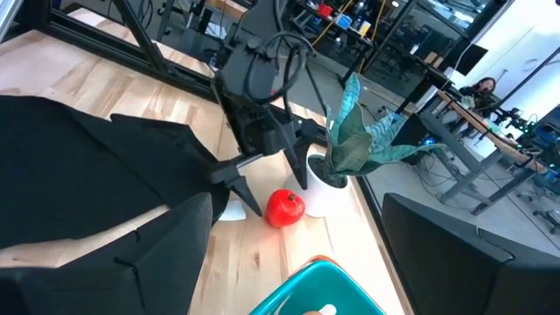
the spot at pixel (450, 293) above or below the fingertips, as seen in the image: below
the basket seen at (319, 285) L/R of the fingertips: right
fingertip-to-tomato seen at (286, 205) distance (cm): 31.4
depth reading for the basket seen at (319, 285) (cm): 31.8
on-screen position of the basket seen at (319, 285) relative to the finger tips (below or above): below
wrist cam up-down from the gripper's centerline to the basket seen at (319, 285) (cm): 19.2 down
